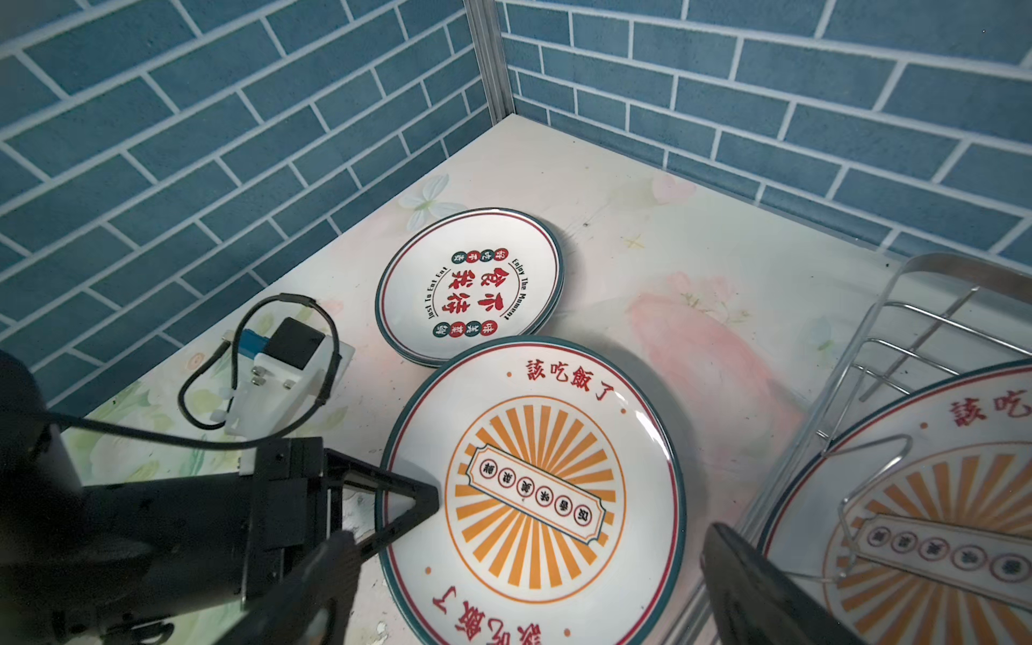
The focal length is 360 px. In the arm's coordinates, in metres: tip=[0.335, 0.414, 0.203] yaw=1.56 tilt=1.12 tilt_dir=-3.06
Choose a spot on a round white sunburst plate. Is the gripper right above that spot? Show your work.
Round white sunburst plate: at (542, 556)
Spot straight below the gripper: (569, 592)
Offset right in the image ≈ -0.016 m
Offset up in the image ≈ 0.019 m
Image right, in the arm's axes = (cos(yaw), sin(yaw)) = (cos(1.56), sin(1.56)) = (0.011, 1.000)
Image up, in the arm's axes = (-sin(yaw), cos(yaw)) = (-1.000, 0.011)
Move = offset right * image right + offset up * image up = -0.016 * (0.011, 1.000) + 0.019 * (-1.000, 0.011) = (-0.019, -0.016) m
New position = tip + move = (0.335, 0.414) + (-0.019, -0.016) = (0.316, 0.398) m
Distance to move = sqrt((-0.019)^2 + (-0.016)^2) = 0.025 m
Lined up (within 0.02 m)? 0.025 >= 0.02, so no
